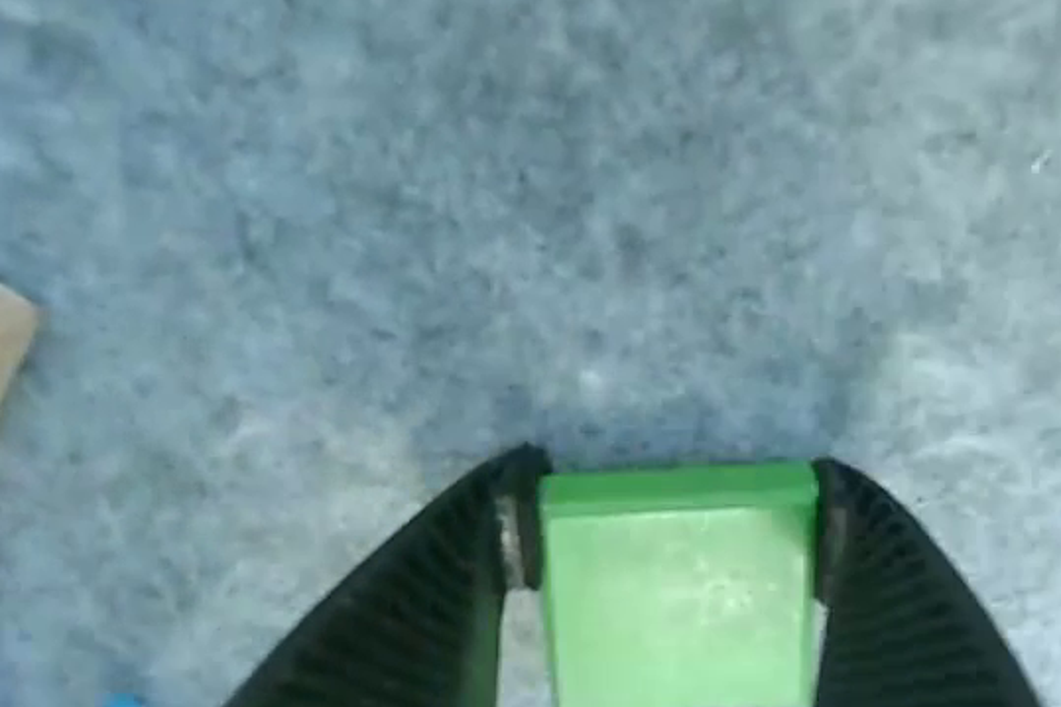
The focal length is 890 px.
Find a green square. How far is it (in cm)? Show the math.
Position in the image: (680, 570)
Opposite edges: (543, 594), (811, 585)
Apparent size = √((811 − 543)² + (594 − 585)²) = 268 px
True size ≈ 3.3 cm
Distance = focal length × true size / apparent size = 890 × 3.3 / 268 = 11.0 cm
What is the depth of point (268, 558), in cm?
12.5
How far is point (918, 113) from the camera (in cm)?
10.3
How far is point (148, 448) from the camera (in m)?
0.118
